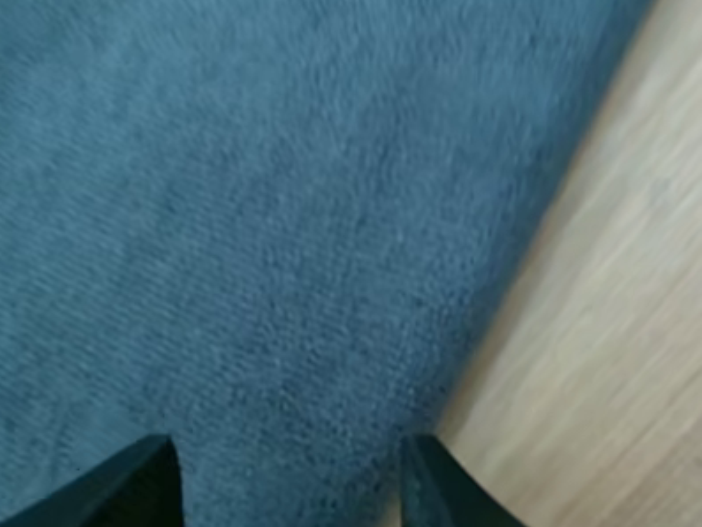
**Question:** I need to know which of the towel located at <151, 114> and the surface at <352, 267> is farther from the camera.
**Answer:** towel located at <151, 114>

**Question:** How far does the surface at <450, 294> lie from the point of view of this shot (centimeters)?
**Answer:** 13.8

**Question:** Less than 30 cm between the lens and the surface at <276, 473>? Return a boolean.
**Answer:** true

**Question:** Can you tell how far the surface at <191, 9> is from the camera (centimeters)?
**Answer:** 17.1

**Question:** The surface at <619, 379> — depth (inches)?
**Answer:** 5.2

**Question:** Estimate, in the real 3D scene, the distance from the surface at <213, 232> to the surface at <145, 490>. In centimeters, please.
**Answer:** 6.8

